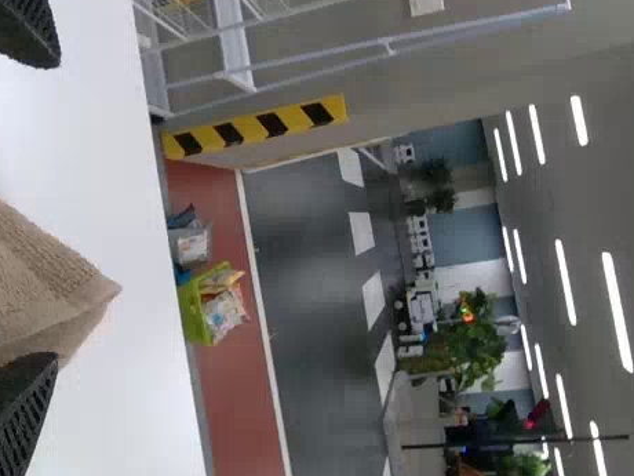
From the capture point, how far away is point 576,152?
642.3 centimetres

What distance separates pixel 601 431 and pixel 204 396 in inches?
289.04

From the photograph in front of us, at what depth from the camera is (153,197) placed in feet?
1.742

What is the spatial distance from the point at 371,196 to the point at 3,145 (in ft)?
28.764

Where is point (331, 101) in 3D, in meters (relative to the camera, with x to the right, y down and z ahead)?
(0.054, -0.528, 2.073)

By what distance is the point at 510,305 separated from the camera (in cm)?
1148.3

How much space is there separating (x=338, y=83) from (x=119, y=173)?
1705mm

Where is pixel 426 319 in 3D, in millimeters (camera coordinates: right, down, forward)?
(1847, 1373, 9455)

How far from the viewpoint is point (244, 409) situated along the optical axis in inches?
105.79

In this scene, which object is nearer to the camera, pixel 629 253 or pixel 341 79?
pixel 341 79

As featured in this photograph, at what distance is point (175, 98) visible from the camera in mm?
2224

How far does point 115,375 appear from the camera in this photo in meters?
0.432

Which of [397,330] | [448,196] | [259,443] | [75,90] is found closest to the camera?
[75,90]

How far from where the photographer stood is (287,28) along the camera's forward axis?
6.974ft

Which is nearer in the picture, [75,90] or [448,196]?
[75,90]

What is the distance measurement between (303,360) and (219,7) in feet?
8.591

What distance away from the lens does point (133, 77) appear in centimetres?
52.6

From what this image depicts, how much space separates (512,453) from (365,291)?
7.859 m

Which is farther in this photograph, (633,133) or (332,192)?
(332,192)

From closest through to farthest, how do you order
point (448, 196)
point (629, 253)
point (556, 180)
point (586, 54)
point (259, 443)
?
point (586, 54) < point (259, 443) < point (629, 253) < point (556, 180) < point (448, 196)

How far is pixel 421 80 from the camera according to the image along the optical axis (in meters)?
2.003

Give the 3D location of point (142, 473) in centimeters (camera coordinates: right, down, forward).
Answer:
(-14.5, 19.6, 44.8)

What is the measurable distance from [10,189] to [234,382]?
2397 mm
